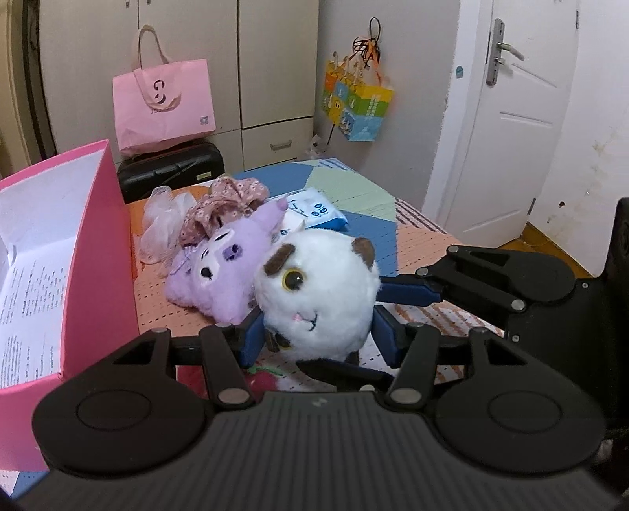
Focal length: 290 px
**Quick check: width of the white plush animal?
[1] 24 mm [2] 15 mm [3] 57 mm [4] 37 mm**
[3]

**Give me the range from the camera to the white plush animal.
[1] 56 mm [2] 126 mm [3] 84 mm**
[2]

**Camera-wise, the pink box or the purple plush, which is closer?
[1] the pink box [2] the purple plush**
[1]

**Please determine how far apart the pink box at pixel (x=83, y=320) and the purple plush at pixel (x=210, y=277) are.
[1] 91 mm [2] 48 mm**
[1]

